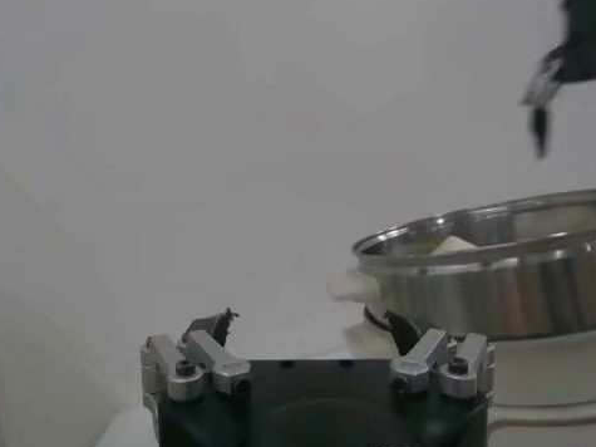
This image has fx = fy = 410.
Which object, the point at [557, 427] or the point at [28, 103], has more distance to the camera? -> The point at [28, 103]
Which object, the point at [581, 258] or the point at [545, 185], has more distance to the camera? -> The point at [545, 185]
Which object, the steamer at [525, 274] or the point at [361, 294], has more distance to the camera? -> The point at [361, 294]
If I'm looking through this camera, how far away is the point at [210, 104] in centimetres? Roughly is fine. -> 68cm
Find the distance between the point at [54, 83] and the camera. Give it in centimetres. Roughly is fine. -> 63cm
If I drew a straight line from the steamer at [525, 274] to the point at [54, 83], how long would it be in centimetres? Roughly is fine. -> 69cm
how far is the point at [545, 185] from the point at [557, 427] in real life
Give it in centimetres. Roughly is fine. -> 59cm
